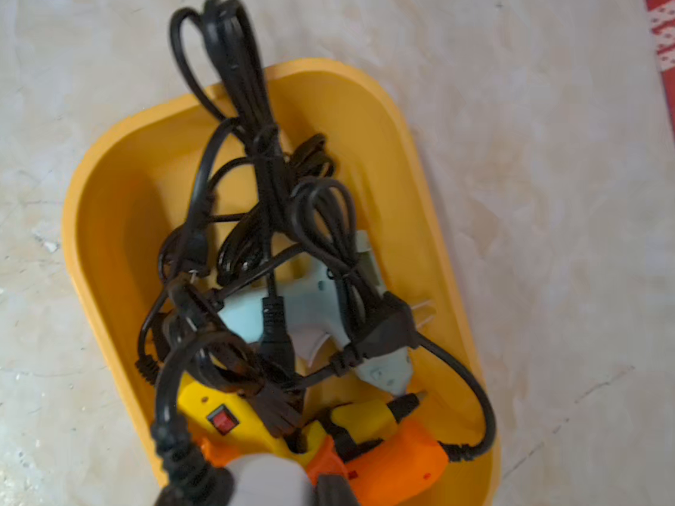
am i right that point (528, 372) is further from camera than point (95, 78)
Yes
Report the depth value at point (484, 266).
324 millimetres
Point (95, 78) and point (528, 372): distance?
354 millimetres
